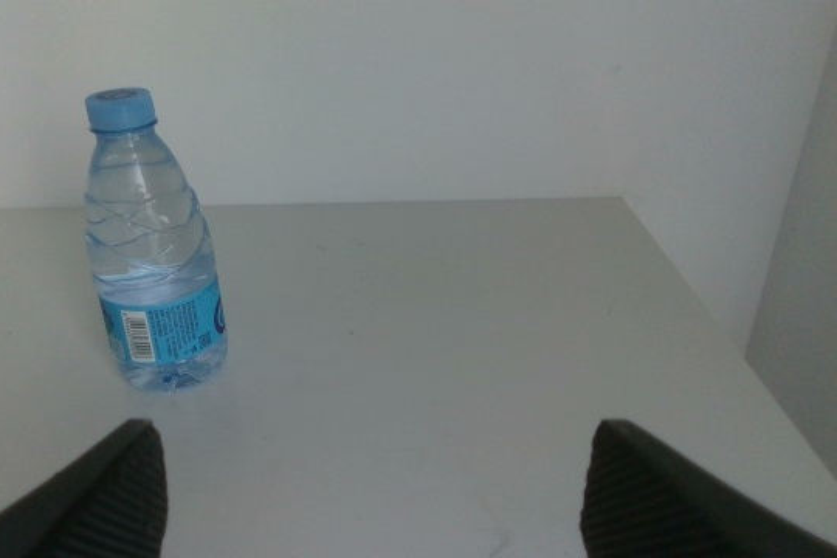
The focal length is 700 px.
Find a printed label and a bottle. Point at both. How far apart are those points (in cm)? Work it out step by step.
Printed label: at (160, 334), depth ≈ 38.4 cm
Bottle: at (149, 247), depth ≈ 36.3 cm
Offset in the image plane ≈ 4.7 cm
Depth offset = 38.4 - 36.3 = 2.1 cm
Distance = sqrt(offset in the image plane^2 + depth offset^2) = sqrt(4.7^2 + 2.1^2) = 5.1 cm
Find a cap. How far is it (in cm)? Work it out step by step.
Pixel: (118, 107)
Opposite edges: (89, 116), (153, 103)
Span in pixels = sqrt((153 - 89)^2 + (116 - 103)^2) = 65 px
Actual span ≈ 3.1 cm
Distance = focal length * actual span / span in pixels = 700 * 3.1 / 65 = 33.4 cm
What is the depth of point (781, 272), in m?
0.633
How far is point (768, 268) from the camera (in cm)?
65.4
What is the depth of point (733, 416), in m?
0.365
